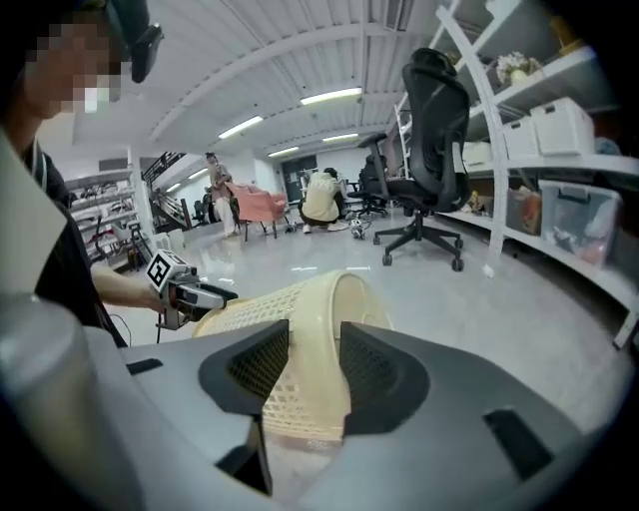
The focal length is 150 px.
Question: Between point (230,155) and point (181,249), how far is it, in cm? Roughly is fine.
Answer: Around 426 cm.

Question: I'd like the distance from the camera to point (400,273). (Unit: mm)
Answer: Around 708 mm.

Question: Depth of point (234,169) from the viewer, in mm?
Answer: Around 4996 mm.

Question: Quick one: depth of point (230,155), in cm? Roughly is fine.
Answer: Around 481 cm.

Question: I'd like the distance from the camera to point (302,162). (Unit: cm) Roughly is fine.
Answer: Around 568 cm.

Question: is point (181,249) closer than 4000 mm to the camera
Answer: Yes.

